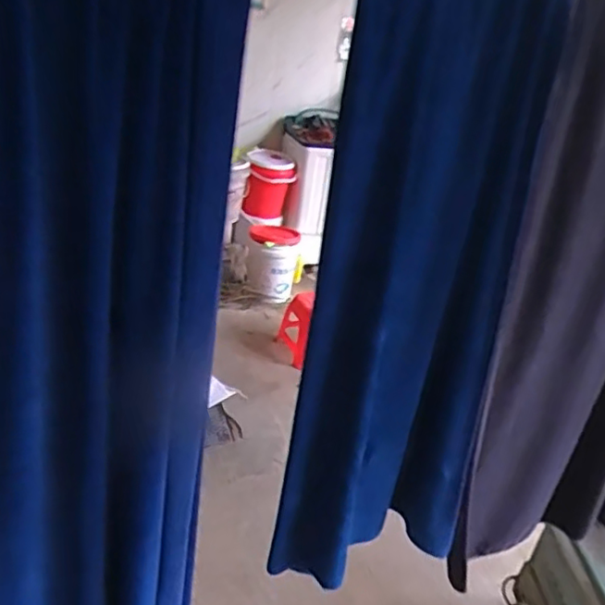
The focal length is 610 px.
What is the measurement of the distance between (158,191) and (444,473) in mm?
607

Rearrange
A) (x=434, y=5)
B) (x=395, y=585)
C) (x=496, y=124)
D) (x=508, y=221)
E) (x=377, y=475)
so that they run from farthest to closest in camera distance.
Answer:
(x=395, y=585), (x=377, y=475), (x=508, y=221), (x=496, y=124), (x=434, y=5)

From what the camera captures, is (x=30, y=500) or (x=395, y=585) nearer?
(x=30, y=500)

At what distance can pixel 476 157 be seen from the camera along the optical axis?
669 millimetres

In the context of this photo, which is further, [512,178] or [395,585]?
[395,585]

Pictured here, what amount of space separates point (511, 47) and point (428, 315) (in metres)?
0.318

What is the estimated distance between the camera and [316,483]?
845mm

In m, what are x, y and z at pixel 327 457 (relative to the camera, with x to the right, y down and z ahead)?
(0.033, 0.207, 0.831)

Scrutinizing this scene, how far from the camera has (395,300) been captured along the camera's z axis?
0.734 meters

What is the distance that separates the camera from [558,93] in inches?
25.11

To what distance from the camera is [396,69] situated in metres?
0.556

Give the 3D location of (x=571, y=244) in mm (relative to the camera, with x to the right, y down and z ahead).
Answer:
(358, -78, 826)

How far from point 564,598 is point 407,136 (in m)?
1.523

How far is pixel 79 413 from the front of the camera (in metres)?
0.739

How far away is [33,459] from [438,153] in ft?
1.974

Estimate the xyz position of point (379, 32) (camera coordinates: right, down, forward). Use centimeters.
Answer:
(6.8, -23.7, 52.5)

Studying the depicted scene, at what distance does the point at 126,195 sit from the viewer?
569 millimetres

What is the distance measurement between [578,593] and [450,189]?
139.9 cm

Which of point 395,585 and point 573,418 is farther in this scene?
point 395,585

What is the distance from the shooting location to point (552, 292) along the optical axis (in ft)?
2.818

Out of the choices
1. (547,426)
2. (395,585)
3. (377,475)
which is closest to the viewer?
(377,475)

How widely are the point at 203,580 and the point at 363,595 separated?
52.3 cm

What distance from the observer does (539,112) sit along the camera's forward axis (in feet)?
2.107
